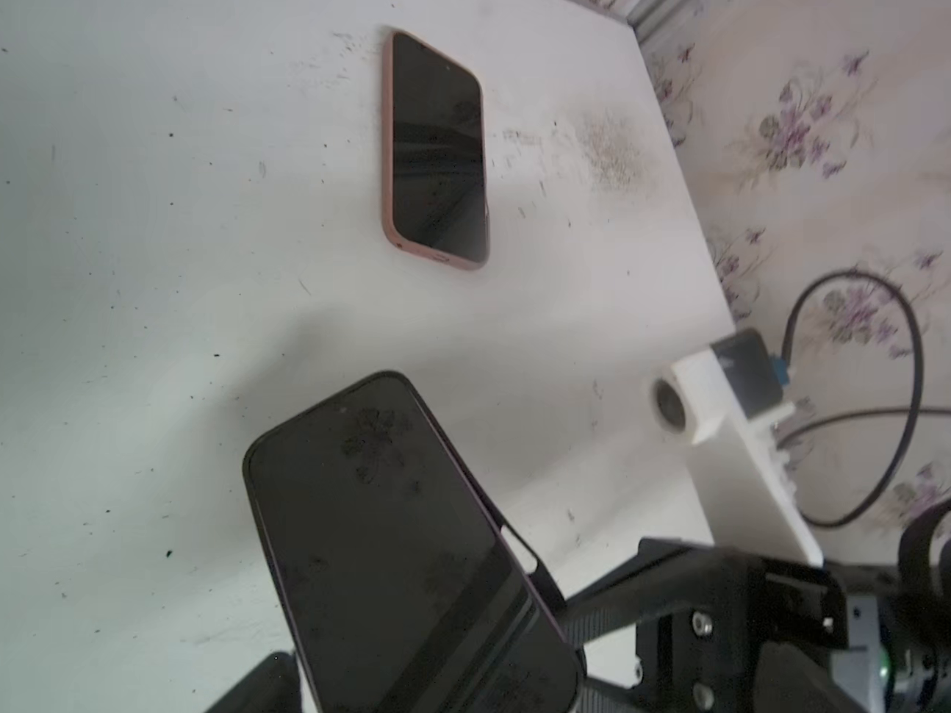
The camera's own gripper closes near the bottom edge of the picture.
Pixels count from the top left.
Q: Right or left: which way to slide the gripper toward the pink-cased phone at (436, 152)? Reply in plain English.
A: Left, no doubt.
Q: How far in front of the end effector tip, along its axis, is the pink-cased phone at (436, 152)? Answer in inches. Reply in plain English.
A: 12.1 inches ahead.
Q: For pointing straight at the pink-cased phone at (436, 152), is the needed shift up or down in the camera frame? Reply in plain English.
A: Move the hand up.
